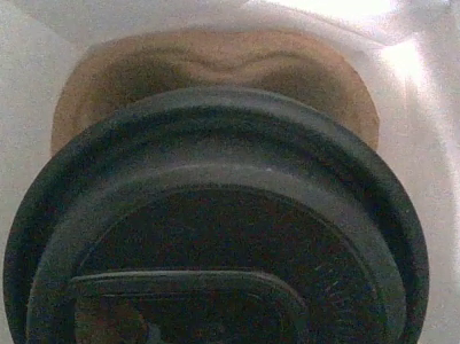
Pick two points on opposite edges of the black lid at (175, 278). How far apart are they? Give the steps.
True span ≈ 8.9 cm
Endpoints: (5, 277), (426, 281)
Span in pixels = √((426 - 5)² + (281 - 277)²) = 421 px
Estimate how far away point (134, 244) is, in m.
0.08
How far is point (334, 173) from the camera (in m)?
0.09
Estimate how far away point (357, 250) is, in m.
0.08
